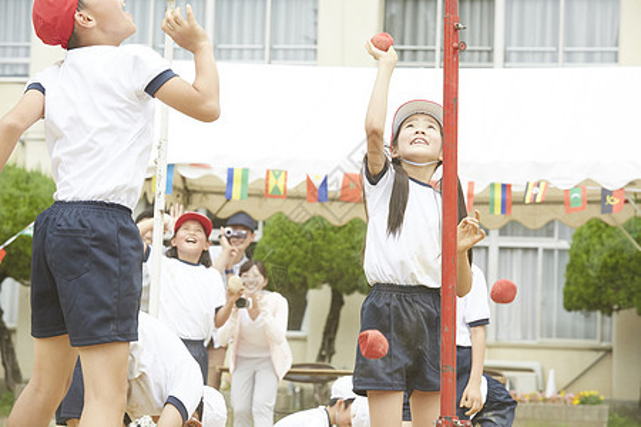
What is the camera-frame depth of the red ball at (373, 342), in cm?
493.0
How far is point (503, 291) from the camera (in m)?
5.564
